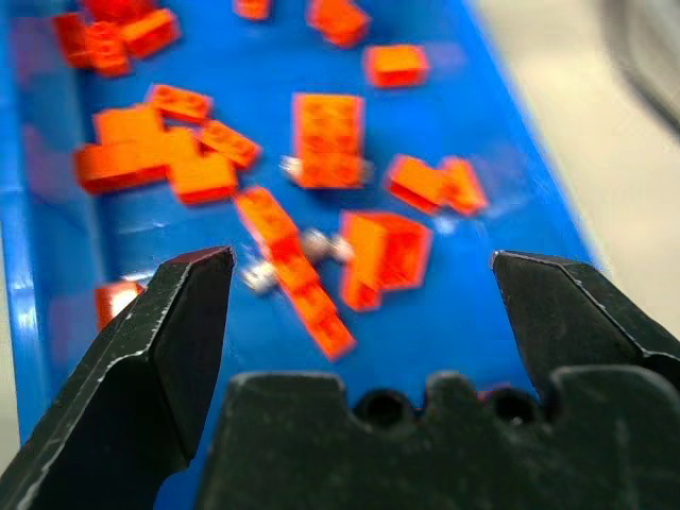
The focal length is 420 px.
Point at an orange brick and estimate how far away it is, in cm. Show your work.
Pixel: (175, 103)
Opposite edges: (148, 96), (210, 112)
Size in the image = sqrt((210 - 148)^2 + (112 - 96)^2) = 64 px
Actual size: about 3.4 cm
Depth = focal length * actual size / size in the image = 420 * 3.4 / 64 = 22.3 cm
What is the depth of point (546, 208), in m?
0.18
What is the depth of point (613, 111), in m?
0.27
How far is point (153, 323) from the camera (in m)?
0.06
